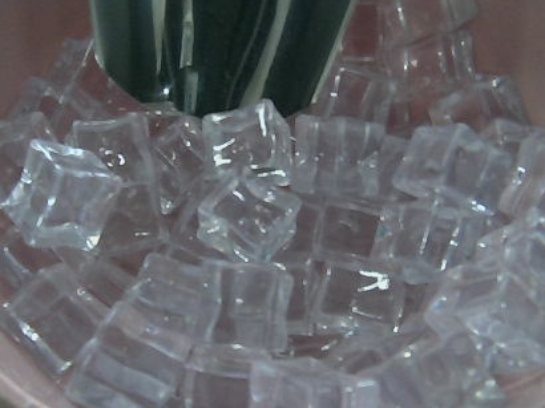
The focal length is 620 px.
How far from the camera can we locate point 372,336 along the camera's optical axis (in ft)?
0.560

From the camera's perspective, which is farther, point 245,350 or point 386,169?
point 386,169

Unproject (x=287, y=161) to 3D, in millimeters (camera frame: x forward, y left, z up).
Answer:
(201, -5, 14)

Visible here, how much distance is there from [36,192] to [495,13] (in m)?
0.159

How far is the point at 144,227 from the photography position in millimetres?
194

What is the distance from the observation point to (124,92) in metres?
0.216

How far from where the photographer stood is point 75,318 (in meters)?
0.169

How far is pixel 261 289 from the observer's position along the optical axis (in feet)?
0.590

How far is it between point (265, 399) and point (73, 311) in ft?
0.198

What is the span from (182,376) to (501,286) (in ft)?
0.281

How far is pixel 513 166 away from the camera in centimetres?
18.7

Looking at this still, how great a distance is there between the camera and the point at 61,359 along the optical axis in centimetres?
16.4

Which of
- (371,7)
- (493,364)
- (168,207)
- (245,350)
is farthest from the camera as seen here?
(371,7)

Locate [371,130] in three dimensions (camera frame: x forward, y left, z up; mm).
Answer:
(204, -32, 23)

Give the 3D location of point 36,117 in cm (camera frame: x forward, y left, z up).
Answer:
(19.2, 7.4, 2.7)

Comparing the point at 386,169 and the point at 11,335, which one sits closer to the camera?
the point at 11,335

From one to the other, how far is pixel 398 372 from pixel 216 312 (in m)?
0.055

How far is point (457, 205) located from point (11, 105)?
0.473 feet

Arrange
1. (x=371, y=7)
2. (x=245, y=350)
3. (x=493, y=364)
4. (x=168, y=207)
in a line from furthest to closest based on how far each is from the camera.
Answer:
(x=371, y=7), (x=168, y=207), (x=245, y=350), (x=493, y=364)

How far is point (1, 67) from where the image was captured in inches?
7.65

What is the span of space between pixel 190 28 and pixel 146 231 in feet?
0.207

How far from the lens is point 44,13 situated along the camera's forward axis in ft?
0.671
